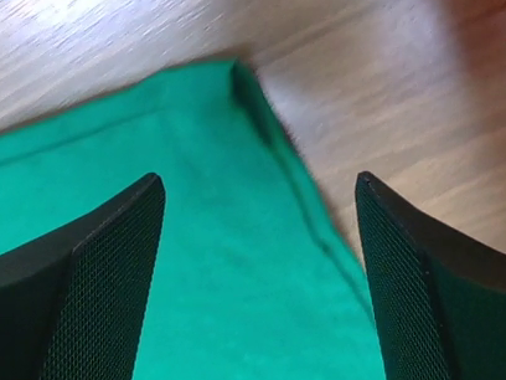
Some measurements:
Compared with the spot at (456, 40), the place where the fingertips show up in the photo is lower.
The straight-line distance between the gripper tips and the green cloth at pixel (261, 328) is 11.0 cm.
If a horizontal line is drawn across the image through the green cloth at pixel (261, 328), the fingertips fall above it.
